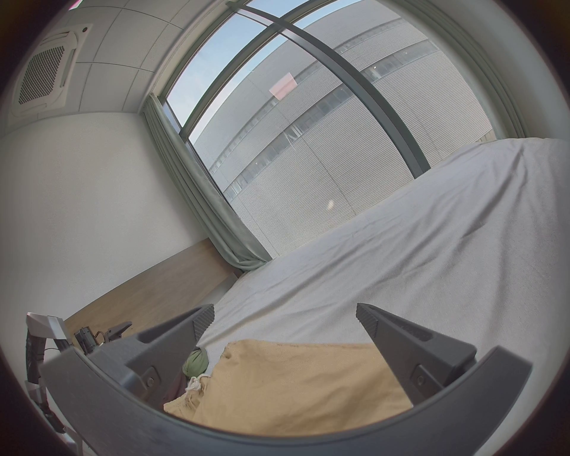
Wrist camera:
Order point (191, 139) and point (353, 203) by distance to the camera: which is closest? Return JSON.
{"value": "point (353, 203)"}
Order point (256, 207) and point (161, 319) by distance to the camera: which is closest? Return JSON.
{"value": "point (161, 319)"}
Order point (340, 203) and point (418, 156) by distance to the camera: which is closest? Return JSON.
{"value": "point (418, 156)"}
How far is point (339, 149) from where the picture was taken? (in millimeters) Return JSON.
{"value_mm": 931}
